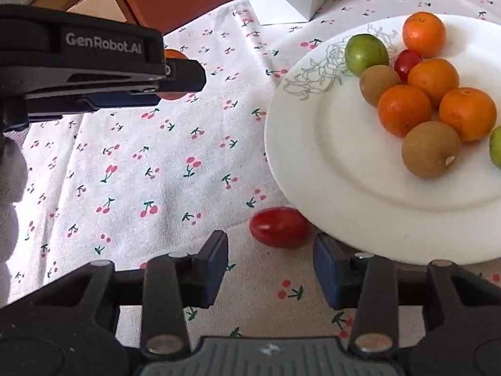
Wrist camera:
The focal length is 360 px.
Measured from the small orange at (x=405, y=107), is the white plate at (x=335, y=165) up or down in the camera frame?
down
Quick one: in the image, is the red tomato at (x=279, y=227) down or up from the small orange at (x=405, y=107)?
down
Taking the small orange at (x=405, y=107) as the reference point, is the red tomato at (x=279, y=227) to the right or to the left in the picture?
left
